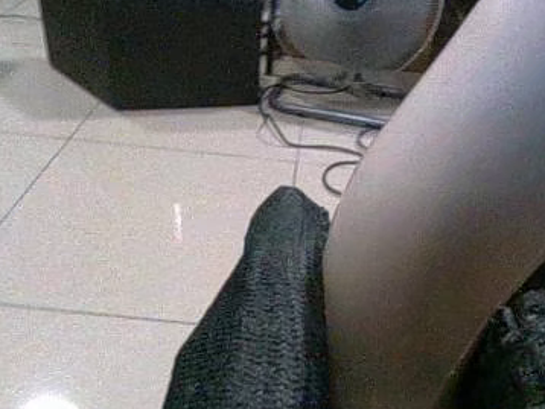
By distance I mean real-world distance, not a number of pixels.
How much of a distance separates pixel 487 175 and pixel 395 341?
0.021m

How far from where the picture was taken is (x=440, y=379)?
6.8cm

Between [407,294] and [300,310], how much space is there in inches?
0.44

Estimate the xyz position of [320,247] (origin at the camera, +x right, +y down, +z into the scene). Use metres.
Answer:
(0.006, 0.005, 0.079)

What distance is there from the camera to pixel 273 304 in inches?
2.46

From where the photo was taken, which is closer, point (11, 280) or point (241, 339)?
point (241, 339)

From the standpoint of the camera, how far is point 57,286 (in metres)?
1.005

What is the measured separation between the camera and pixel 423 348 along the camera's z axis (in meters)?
0.065

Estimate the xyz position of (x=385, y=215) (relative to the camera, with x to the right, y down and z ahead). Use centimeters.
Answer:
(1.2, 0.1, 6.4)

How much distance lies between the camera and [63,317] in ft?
3.137

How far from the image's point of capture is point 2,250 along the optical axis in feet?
3.511

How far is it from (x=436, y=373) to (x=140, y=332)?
2.982ft

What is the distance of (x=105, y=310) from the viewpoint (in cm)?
96.7

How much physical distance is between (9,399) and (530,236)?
0.893 metres

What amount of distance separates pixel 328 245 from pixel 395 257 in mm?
13

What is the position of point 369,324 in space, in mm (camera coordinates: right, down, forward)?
(11, 13, 68)

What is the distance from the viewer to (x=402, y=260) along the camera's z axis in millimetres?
62

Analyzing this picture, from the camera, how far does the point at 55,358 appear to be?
0.894m
